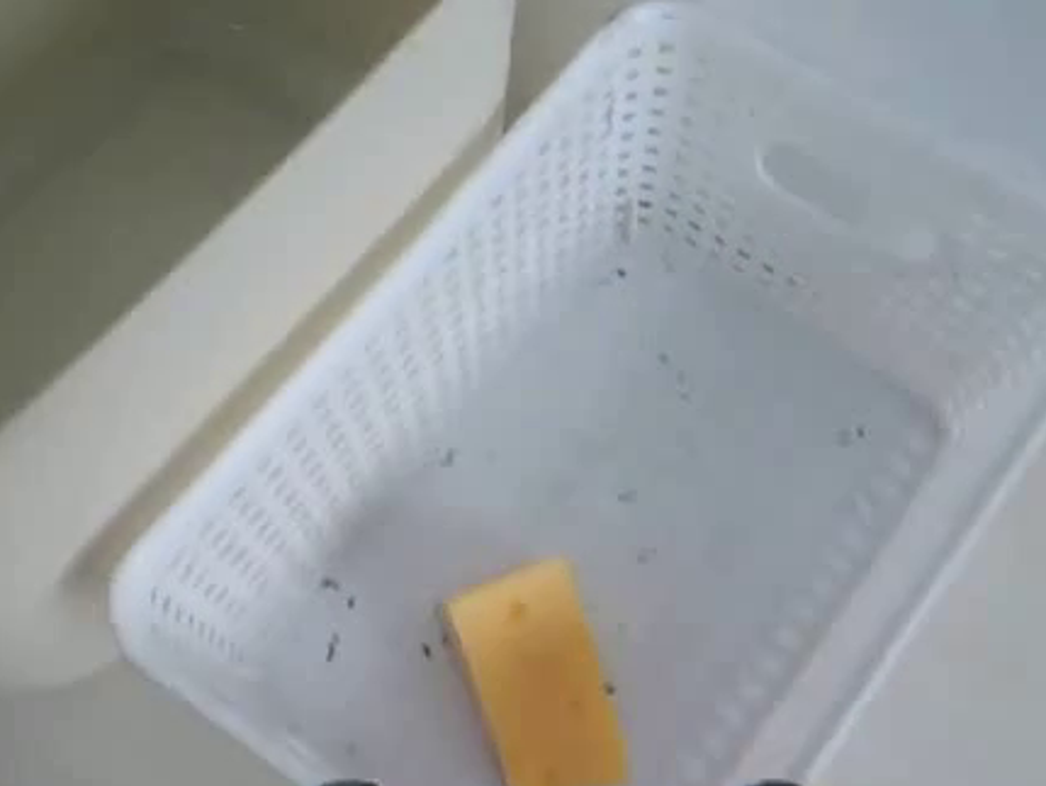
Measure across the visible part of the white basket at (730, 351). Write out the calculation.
Real span ≈ 14.0 cm
Edge pixels: (362, 304), (889, 646)
Span in pixels = sqrt((889 - 362)^2 + (646 - 304)^2) = 628 px
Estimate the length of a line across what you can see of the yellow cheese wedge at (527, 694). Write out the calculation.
Real span ≈ 3.3 cm
Edge pixels: (481, 711), (603, 667)
Span in pixels = sqrt((603 - 481)^2 + (711 - 667)^2) = 130 px
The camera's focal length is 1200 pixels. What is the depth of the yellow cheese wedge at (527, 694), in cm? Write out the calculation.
Depth = focal length * real span / span in pixels = 1200 * 3.3 / 130 = 30.5 cm
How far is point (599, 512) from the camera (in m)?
0.351
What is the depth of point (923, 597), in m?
0.255
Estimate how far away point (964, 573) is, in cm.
35.2
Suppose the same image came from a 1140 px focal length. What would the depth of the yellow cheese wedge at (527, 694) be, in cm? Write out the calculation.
Depth = focal length * real span / span in pixels = 1140 * 3.3 / 130 = 28.9 cm
